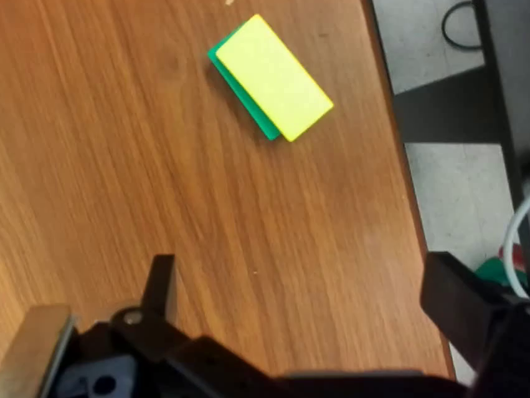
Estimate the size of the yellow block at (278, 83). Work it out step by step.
Actual size ≈ 6.0 cm
Edge pixels: (235, 32), (312, 123)
Size in pixels = √((312 - 235)² + (123 - 32)²) = 119 px
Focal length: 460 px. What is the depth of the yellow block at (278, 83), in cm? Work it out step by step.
Distance from the camera = focal length · actual size / size in pixels = 460 · 6.0 / 119 = 23.2 cm
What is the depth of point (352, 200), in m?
0.28
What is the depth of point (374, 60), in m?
0.27
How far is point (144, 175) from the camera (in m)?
0.29
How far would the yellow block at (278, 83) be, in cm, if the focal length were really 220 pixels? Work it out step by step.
Distance from the camera = focal length · actual size / size in pixels = 220 · 6.0 / 119 = 11.1 cm
